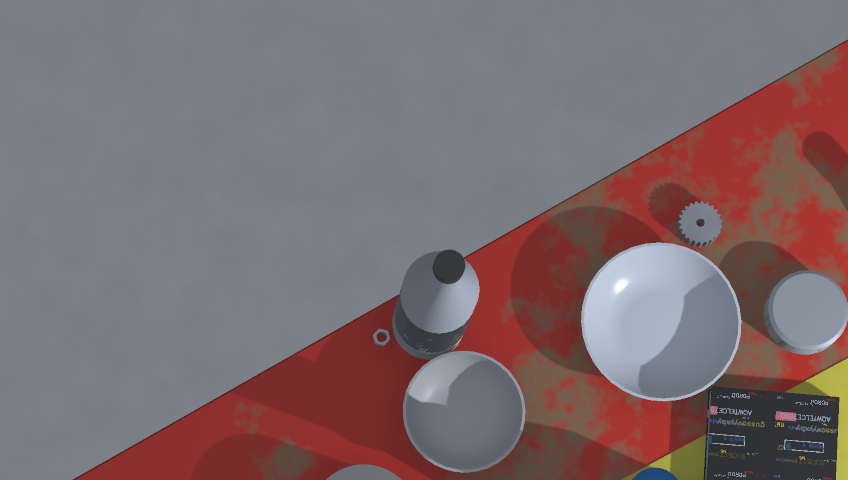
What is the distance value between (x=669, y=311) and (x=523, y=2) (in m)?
0.862

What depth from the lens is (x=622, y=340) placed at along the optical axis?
303.4 centimetres

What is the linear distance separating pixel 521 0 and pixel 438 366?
930 millimetres

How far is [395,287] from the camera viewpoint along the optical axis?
3710 millimetres

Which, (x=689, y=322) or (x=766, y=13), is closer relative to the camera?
(x=689, y=322)

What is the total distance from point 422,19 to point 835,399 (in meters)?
0.996

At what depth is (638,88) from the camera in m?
3.788

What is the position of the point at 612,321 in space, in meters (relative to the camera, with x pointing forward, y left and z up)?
(3.036, -0.198, -0.086)

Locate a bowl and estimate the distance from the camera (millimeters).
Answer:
(464,411), 3007 millimeters

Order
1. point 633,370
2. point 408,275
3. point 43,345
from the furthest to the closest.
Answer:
point 43,345 → point 633,370 → point 408,275

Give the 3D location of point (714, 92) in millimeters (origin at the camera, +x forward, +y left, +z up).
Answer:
(3793, -381, 194)

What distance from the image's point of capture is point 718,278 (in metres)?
3.026

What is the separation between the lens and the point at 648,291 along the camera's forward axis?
9.996 ft

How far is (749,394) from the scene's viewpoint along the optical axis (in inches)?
118.53

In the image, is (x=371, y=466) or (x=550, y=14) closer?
(x=371, y=466)

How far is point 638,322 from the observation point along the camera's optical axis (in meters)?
3.039

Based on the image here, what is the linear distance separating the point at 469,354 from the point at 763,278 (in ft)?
1.087

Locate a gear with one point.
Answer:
(693, 229)

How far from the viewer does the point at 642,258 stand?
119.46 inches
